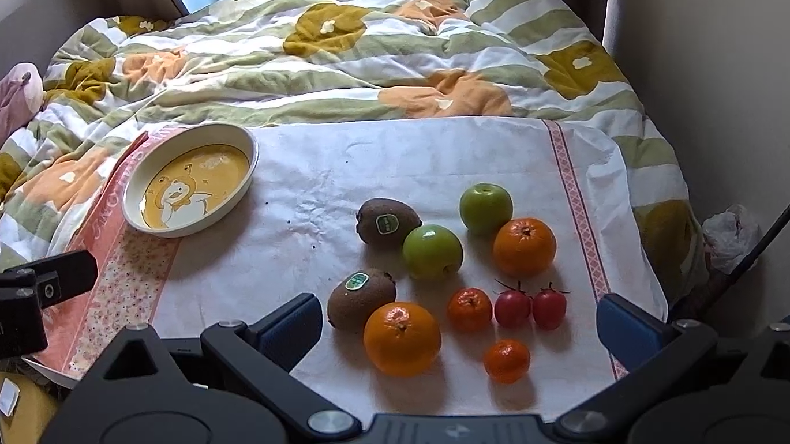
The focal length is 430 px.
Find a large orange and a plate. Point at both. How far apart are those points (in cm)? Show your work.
Large orange: at (401, 338), depth ≈ 31.3 cm
Plate: at (131, 199), depth ≈ 44.3 cm
Gap across the image ≈ 39.0 cm
Depth gap = 44.3 − 31.3 = 13.0 cm
Distance = √(gap across the image² + depth gap²) = √(39.0² + 13.0²) = 41.1 cm
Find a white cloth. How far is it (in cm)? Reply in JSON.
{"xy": [345, 181], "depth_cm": 50.0}
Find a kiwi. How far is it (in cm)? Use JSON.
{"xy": [359, 307], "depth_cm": 35.0}
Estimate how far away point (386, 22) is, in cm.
107.2
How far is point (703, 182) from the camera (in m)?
0.976
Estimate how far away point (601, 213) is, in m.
0.462
